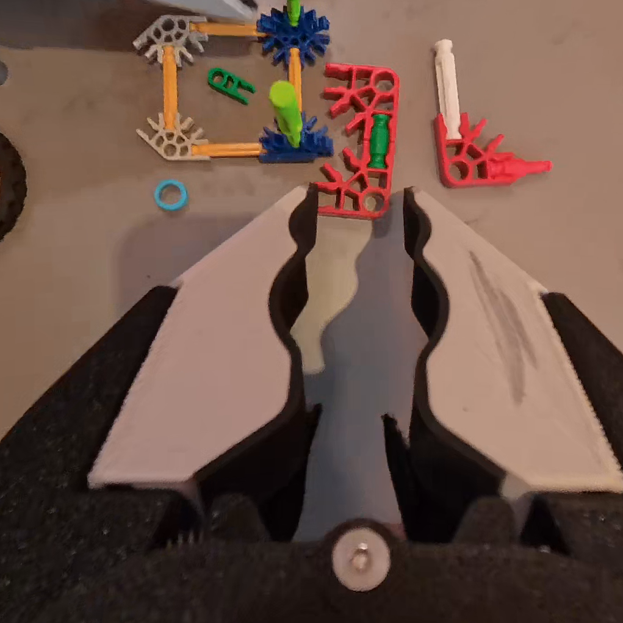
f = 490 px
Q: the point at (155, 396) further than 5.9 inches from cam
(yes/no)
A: No.
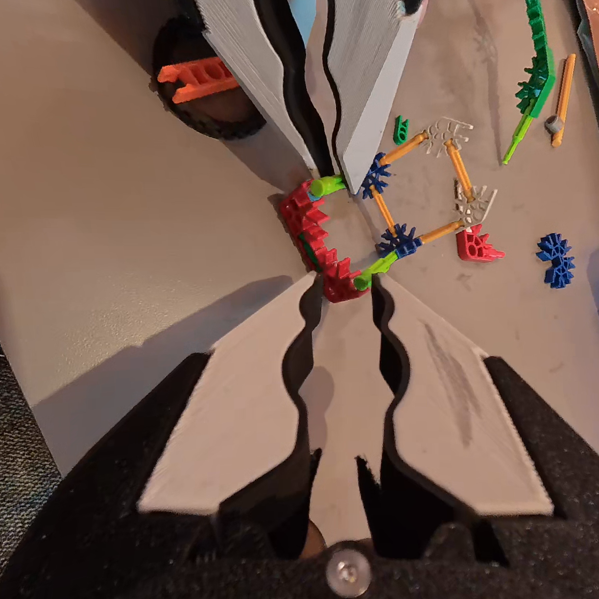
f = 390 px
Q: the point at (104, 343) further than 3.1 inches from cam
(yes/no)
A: Yes.
